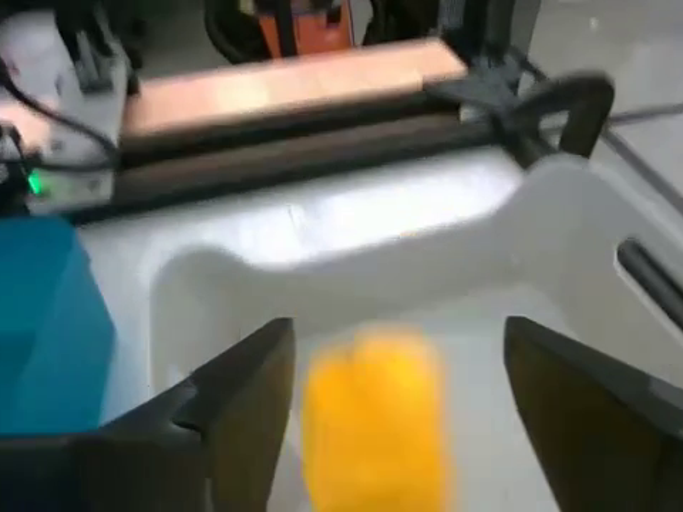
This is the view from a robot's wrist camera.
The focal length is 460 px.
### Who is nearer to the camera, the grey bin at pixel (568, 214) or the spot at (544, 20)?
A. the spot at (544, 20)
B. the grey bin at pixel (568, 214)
B.

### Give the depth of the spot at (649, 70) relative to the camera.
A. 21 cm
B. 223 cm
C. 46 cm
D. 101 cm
B.

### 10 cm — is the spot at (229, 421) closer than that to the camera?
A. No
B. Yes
B.

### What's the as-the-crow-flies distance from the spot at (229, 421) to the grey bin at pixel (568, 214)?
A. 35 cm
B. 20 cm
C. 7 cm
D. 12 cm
B.

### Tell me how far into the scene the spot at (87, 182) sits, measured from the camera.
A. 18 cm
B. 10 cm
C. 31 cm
C.

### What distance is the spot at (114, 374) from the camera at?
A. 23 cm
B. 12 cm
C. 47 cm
A.

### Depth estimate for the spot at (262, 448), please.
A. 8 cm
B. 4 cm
A.

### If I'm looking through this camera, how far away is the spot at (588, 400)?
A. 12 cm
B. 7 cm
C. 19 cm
B.

